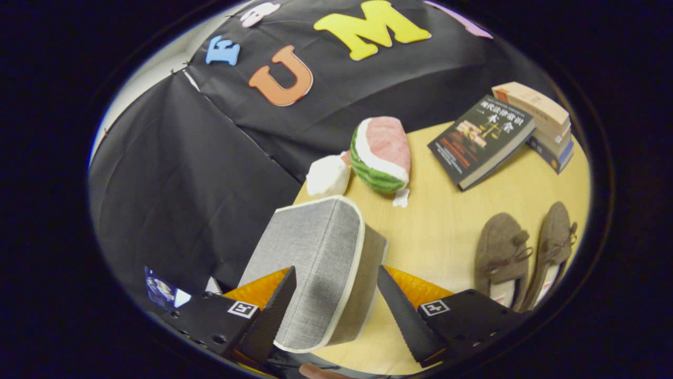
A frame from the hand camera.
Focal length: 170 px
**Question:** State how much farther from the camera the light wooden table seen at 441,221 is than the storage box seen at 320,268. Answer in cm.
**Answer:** 11.3

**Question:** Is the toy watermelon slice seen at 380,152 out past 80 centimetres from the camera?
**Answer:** no

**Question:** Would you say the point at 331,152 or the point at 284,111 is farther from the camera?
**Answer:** point at 331,152

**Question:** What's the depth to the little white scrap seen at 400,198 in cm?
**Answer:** 38.6

